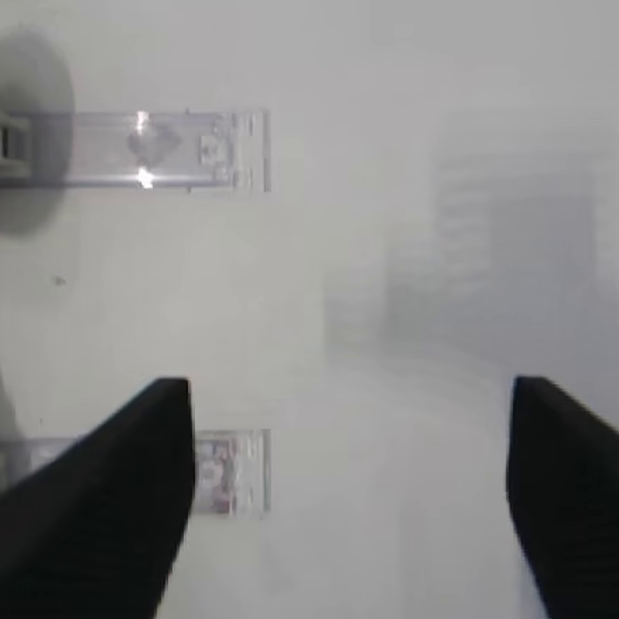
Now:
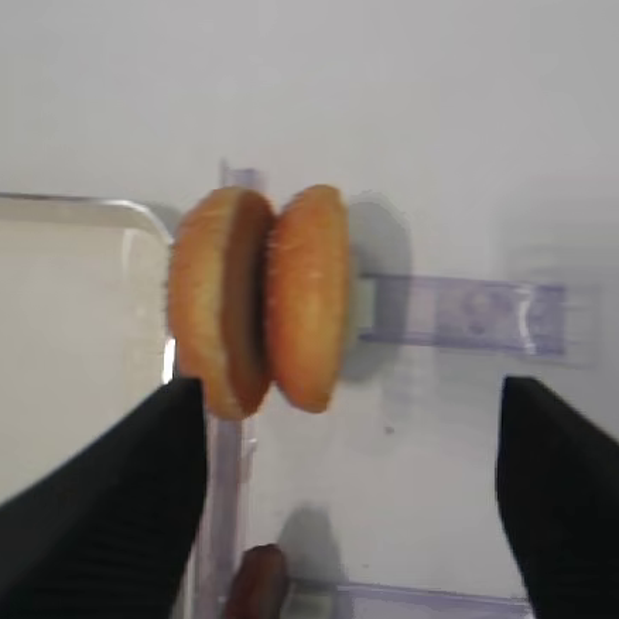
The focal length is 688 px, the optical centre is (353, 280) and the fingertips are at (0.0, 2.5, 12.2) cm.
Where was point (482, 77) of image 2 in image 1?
out of view
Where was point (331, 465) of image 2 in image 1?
[0, 322]
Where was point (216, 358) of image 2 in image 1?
out of view
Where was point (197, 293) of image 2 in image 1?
out of view
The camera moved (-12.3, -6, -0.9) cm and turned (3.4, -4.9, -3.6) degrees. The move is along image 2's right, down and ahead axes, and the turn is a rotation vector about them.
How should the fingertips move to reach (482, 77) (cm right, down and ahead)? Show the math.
In image 1: out of view, so can't triangulate
Depth by eye ≈ 33.6 cm
Right of the camera = (x − centre x) × depth ÷ focal length = (482 − 353) × 33.6 ÷ 688 = 6.3 cm
Down from the camera = (y − centre y) × depth ÷ focal length = (77 − 280) × 33.6 ÷ 688 = -9.9 cm
Offset = (right, down, depth) − fingertips = (6.3, -9.9, 33.6) − (0.0, 2.5, 12.2) = (6.3, -12.4, 21.4) cm
Would the fingertips close on that exact spot? no
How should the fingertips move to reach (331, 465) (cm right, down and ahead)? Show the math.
In image 1: (0, 322)
Lens distortion: small
With the camera's turn undone = (0, 322) rotated by (-3.4, 4.9, 3.6) degrees = (67, 341)
Shift in x = 67 − 331 = -264 px
Pixels from centre = 67 − 353 = -286 px
Depth = (focal length × move right − pixels from centre × move ahead) ÷ shift = (688 × (-12.3) − (-286) × (-0.9)) ÷ (-264) = (-8462.4 − 257.4) ÷ (-264) = -8719.8 ÷ (-264) = 33.0 cm
Right of the camera = (x − centre x) × depth ÷ focal length = (331 − 353) × 33.0 ÷ 688 = -1.1 cm
Down from the camera = (y − centre y) × depth ÷ focal length = (465 − 280) × 33.0 ÷ 688 = 8.9 cm
Offset = (right, down, depth) − fingertips = (-1.1, 8.9, 33.0) − (0.0, 2.5, 12.2) = (-1.1, 6.4, 20.8) cm
Would the fingertips close on that exact spot? no
